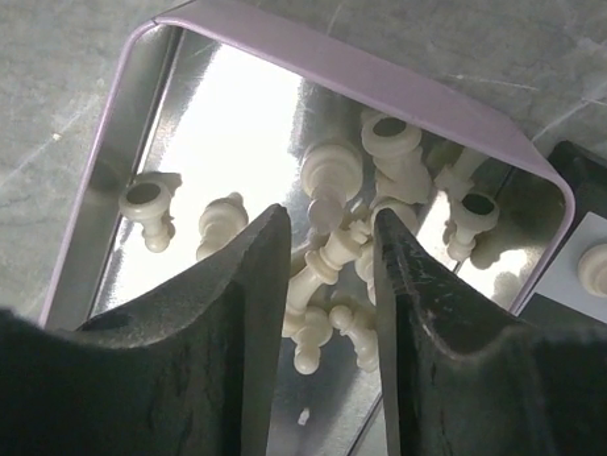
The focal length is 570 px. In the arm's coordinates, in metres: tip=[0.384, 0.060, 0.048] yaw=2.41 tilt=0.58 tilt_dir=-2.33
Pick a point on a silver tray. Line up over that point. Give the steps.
Silver tray: at (237, 88)
Going straight down, the gripper lands at: (333, 174)
Error right in the image ~ -0.031 m
Error up in the image ~ 0.025 m
Image right, in the arm's axes = (cos(yaw), sin(yaw)) = (cos(2.41), sin(2.41)) = (-0.744, 0.668)
Image up, in the arm's axes = (-sin(yaw), cos(yaw)) = (-0.668, -0.744)
Move = error right * image right + error up * image up = -0.031 * (-0.744, 0.668) + 0.025 * (-0.668, -0.744) = (0.006, -0.039) m
Target = tip + move = (0.384, 0.060) + (0.006, -0.039) = (0.390, 0.021) m
Length of the move = sqrt(0.006**2 + (-0.039)**2) = 0.039 m
Lined up before moving (within 0.02 m)? 0.039 >= 0.02, so no
